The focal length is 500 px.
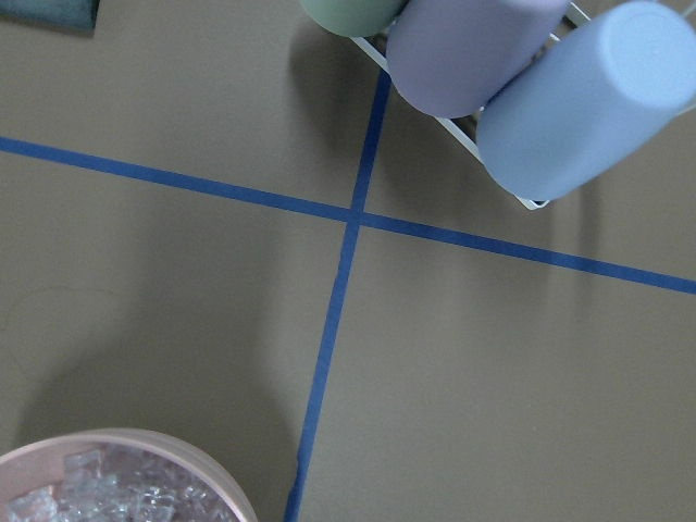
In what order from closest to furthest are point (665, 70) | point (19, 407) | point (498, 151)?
1. point (665, 70)
2. point (498, 151)
3. point (19, 407)

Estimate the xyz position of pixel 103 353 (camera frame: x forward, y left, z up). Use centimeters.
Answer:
(36.2, 17.7, -6.8)

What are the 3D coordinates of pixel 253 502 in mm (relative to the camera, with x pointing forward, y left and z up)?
(365, 69, -177)

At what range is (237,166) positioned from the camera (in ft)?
1.211

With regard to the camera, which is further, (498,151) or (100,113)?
(100,113)

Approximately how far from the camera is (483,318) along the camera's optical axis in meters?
0.375

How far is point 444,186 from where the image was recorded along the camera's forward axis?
376 millimetres

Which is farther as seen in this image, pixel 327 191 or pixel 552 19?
pixel 327 191

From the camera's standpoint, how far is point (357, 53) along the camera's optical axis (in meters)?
0.375

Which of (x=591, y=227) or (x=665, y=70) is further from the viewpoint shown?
(x=591, y=227)

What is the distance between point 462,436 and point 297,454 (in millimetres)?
123

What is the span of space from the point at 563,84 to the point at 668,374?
262 millimetres

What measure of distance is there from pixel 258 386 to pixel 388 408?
0.097 metres

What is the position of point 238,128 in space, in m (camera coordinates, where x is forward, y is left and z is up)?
(0.370, 0.081, 0.096)

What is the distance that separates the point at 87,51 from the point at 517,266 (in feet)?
1.161

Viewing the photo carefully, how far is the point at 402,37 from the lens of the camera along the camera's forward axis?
11.39 inches

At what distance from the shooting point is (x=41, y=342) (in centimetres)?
36.0

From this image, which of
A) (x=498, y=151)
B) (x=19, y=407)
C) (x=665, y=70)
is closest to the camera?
(x=665, y=70)

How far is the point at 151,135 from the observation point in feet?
1.203

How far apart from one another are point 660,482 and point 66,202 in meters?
0.488

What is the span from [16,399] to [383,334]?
26.7cm

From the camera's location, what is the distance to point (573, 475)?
1.235 feet

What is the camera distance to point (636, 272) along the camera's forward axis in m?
0.381
